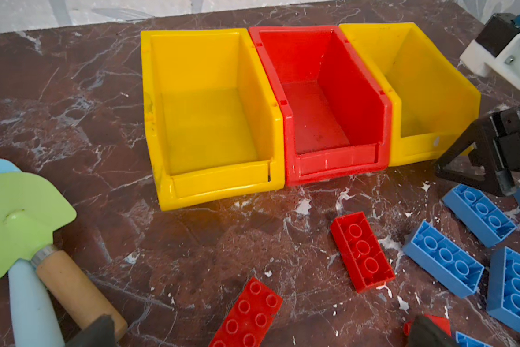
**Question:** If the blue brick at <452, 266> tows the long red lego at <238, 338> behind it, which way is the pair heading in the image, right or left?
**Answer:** Right.

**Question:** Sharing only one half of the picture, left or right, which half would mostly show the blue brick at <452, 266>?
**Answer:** Right.

